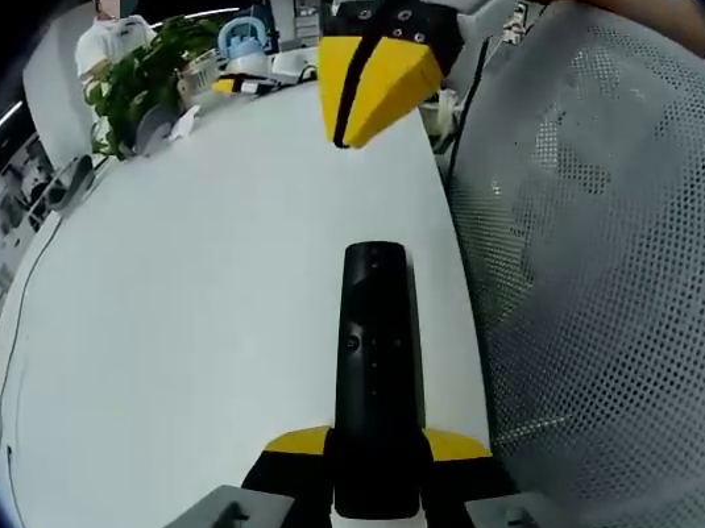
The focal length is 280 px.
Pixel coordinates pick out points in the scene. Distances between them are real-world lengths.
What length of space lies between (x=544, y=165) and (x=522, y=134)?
3.4cm

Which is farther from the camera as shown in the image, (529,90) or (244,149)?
(244,149)

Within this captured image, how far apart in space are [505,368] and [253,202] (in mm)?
236

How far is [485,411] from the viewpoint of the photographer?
0.12 metres

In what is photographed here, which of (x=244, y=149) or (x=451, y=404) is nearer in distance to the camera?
(x=451, y=404)

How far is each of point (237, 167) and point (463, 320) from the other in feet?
0.92

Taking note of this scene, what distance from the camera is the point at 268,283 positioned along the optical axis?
18.0 cm

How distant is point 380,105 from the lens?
8.7 centimetres

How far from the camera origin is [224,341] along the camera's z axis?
0.16 m

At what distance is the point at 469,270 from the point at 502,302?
3.8 cm

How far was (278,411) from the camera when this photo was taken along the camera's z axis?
0.13m

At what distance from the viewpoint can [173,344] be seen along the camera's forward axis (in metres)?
0.16

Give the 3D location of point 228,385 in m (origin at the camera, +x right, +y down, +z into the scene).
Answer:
(-0.073, 0.067, 0.138)

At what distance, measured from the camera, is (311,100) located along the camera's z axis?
16.46 inches

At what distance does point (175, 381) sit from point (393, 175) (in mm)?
238

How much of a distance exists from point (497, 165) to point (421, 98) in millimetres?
111

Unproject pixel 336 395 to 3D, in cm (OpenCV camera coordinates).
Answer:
(-0.8, 6.0, 11.8)

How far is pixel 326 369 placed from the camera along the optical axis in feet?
0.46

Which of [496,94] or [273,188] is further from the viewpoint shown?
[273,188]

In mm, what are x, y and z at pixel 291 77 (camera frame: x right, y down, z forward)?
(-139, -401, 488)

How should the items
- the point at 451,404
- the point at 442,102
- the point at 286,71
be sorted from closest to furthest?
the point at 451,404 → the point at 286,71 → the point at 442,102

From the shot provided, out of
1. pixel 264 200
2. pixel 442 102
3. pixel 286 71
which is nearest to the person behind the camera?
pixel 264 200

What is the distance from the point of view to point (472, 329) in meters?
0.14
